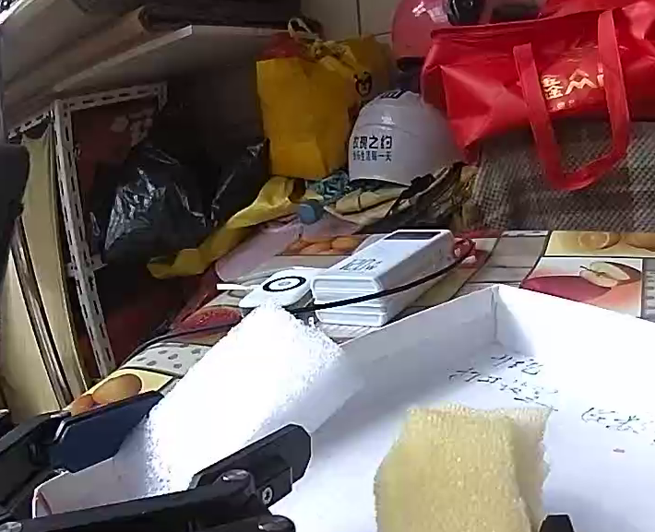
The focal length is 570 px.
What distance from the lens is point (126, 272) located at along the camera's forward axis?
1170 millimetres

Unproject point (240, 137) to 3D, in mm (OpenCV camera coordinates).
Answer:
(-172, -244, 1060)

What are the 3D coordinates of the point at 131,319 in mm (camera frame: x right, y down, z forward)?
(-426, 96, 1176)

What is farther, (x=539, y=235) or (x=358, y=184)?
(x=358, y=184)

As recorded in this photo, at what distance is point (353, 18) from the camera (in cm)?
113.7

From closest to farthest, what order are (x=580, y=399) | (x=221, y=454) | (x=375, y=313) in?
(x=221, y=454) < (x=580, y=399) < (x=375, y=313)

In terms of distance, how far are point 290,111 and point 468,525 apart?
0.924 m

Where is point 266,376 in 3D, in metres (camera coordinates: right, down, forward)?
(-0.021, 0.036, 0.190)

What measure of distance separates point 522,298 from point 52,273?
0.996m

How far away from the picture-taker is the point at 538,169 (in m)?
0.717

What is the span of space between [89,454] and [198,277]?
40.03 inches

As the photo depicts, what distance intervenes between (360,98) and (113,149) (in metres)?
0.533

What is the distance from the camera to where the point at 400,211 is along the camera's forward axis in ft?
2.773

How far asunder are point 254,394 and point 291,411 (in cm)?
1.5

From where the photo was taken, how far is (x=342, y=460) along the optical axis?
273mm

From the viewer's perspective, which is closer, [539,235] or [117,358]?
[539,235]

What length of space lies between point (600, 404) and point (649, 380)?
0.030 m

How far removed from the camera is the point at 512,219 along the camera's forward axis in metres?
0.751

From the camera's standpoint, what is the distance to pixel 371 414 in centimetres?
30.9

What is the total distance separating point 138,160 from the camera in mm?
1085

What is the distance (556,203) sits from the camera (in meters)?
0.708

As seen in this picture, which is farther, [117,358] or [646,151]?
[117,358]

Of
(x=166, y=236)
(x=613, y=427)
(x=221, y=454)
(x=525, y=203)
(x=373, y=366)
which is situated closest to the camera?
(x=221, y=454)
